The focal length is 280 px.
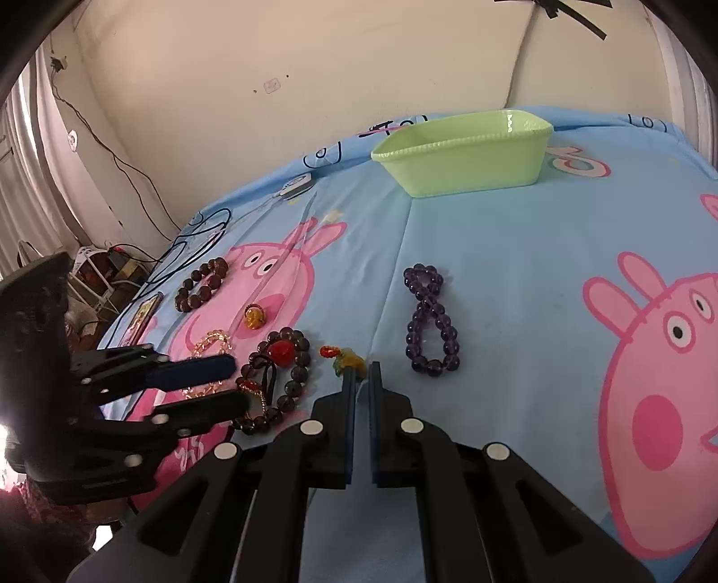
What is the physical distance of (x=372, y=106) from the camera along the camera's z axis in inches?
14.86

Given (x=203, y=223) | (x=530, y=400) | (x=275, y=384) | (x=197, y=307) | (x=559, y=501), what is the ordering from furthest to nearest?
(x=203, y=223), (x=197, y=307), (x=275, y=384), (x=530, y=400), (x=559, y=501)

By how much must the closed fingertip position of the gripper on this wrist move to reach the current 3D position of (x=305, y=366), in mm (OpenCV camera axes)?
(-33, -2, 23)

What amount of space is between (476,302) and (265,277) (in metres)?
0.194

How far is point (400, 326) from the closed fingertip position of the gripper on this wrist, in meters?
0.038

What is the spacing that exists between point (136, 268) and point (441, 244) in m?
0.871

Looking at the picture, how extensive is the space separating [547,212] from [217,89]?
619mm

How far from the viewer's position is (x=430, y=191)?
0.775ft

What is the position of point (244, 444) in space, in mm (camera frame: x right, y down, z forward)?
(-66, 78, 132)

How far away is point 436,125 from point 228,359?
0.366 meters

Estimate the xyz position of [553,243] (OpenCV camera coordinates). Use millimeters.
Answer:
(124, -40, 142)

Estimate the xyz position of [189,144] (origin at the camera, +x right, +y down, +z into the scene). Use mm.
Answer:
(-420, -396, 490)

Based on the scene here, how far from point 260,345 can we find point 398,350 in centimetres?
9.1

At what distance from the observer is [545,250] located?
141 millimetres

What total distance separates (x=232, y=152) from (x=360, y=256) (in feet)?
1.663

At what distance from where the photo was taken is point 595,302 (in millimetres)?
103

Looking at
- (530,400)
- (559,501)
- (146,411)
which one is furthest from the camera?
(146,411)

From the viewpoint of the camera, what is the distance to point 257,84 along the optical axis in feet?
1.212

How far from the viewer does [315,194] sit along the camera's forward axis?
378mm

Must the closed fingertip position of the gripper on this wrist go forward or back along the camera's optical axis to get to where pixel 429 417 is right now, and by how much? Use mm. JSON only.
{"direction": "back", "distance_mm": 21}

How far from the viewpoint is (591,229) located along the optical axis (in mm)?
135

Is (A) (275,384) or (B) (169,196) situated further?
(B) (169,196)

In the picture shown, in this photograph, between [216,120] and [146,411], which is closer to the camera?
[146,411]

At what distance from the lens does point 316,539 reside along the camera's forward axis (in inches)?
3.33

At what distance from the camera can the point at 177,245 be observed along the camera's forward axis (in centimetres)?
61.6

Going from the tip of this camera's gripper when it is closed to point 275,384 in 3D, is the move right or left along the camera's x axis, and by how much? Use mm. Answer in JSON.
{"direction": "left", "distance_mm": 52}

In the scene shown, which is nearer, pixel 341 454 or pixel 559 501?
pixel 559 501
